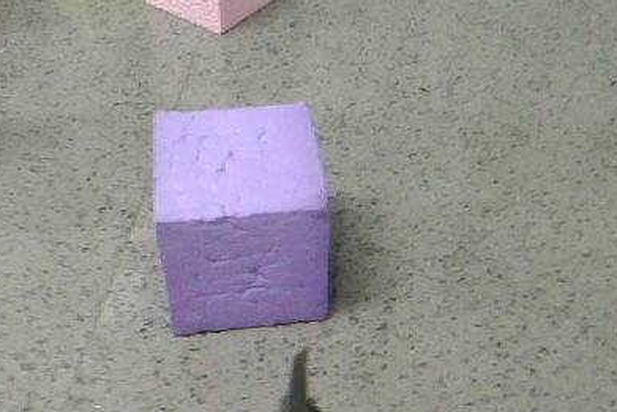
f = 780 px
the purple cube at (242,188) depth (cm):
26.0
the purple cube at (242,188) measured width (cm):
5.6
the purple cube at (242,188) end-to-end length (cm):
8.0
